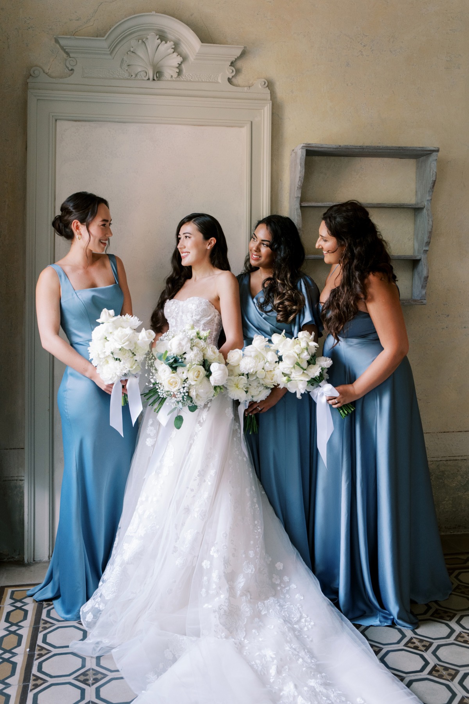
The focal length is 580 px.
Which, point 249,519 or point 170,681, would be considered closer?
point 170,681

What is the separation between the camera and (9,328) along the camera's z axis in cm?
353

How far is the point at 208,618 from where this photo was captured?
8.22 ft

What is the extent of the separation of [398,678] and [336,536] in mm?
747

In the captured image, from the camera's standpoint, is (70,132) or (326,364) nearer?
(326,364)

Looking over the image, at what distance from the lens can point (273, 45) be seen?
360 centimetres

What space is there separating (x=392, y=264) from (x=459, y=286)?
53 cm

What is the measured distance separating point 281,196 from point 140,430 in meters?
1.73

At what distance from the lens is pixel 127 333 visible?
2605mm

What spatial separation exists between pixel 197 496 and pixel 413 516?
3.92 feet

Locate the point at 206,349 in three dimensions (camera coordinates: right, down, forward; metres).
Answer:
(-0.13, -0.01, 2.66)

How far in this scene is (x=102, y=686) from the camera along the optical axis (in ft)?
7.75

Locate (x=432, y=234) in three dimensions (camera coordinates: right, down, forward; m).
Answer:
(1.33, -0.79, 3.88)

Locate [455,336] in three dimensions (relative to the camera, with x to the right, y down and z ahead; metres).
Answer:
(1.51, -0.11, 3.97)

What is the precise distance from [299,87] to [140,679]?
132 inches

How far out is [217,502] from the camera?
2.76 m

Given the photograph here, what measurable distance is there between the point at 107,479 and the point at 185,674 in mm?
1059

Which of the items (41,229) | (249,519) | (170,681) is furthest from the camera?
(41,229)

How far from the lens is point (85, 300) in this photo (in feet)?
9.70

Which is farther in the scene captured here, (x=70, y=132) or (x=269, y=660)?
(x=70, y=132)

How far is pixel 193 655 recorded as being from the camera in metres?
2.32

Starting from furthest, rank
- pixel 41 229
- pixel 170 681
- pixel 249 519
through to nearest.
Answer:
pixel 41 229
pixel 249 519
pixel 170 681

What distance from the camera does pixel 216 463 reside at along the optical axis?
2756 mm
